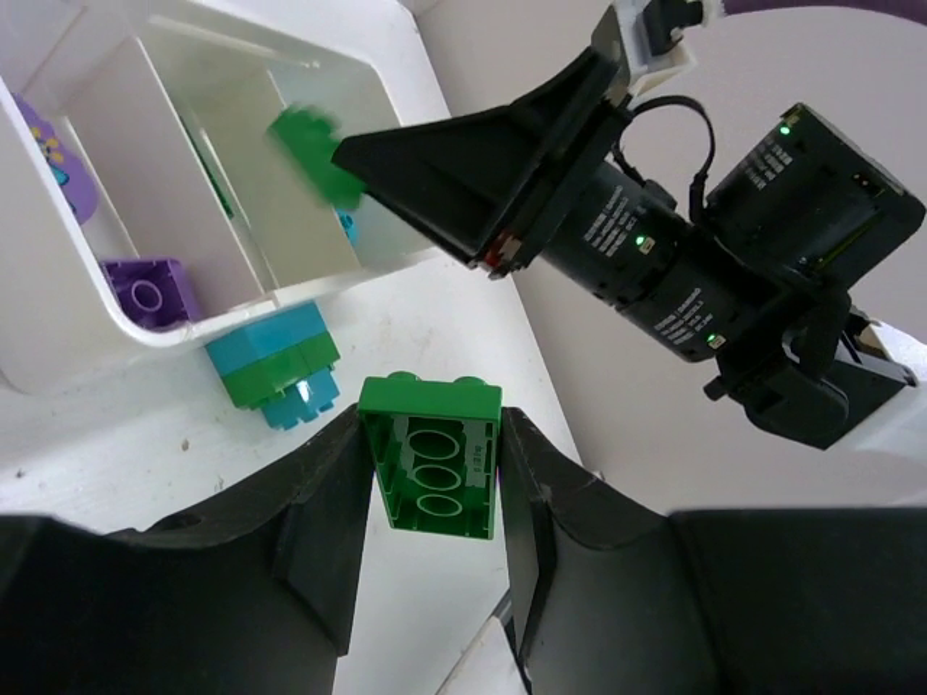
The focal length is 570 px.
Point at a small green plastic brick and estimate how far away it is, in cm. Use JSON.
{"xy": [258, 382], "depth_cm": 29.5}
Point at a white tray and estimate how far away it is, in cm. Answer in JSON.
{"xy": [110, 71], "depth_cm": 24.9}
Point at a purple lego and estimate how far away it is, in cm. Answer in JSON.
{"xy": [152, 288], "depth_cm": 23.4}
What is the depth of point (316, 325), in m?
0.340
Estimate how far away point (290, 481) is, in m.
0.092
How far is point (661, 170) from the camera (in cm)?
73.0
